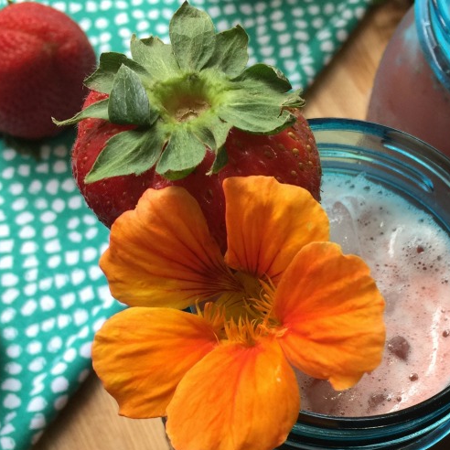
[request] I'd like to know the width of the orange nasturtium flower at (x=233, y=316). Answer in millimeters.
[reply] 53 millimeters
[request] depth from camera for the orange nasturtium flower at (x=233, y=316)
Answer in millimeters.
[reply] 260 millimeters
